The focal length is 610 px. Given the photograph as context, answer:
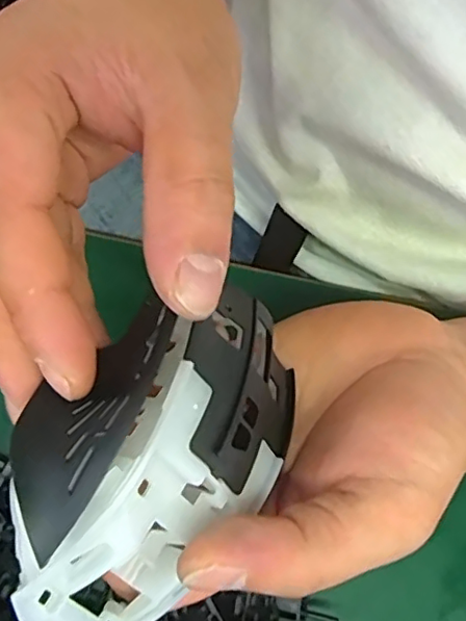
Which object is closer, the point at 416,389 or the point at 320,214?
the point at 416,389

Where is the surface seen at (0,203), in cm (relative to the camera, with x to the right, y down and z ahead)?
(-5.8, -2.7, 15.1)

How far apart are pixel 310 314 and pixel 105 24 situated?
12.9 centimetres

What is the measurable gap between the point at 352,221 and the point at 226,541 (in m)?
0.206

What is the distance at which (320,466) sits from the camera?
0.197 meters

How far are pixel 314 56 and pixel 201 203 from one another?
154 mm

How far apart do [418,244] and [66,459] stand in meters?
0.226

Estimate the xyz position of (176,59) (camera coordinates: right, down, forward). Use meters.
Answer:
(-0.016, -0.071, 0.175)

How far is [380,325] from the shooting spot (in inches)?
9.27

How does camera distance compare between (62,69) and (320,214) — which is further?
(320,214)

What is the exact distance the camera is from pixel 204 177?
0.165m

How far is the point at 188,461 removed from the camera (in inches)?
6.42

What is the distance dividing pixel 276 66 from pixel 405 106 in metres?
0.063

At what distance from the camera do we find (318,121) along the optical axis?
293 millimetres

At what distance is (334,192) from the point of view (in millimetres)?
319

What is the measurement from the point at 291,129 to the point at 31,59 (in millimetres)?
165

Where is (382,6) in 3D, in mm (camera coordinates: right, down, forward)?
(59, -120, 251)

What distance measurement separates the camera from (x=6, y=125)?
154 millimetres

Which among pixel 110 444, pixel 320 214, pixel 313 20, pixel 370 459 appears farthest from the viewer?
pixel 320 214

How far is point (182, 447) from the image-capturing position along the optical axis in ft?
0.531

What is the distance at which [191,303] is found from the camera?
16.5 cm

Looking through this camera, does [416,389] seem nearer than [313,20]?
Yes

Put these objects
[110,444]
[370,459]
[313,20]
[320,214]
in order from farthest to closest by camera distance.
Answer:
[320,214]
[313,20]
[370,459]
[110,444]
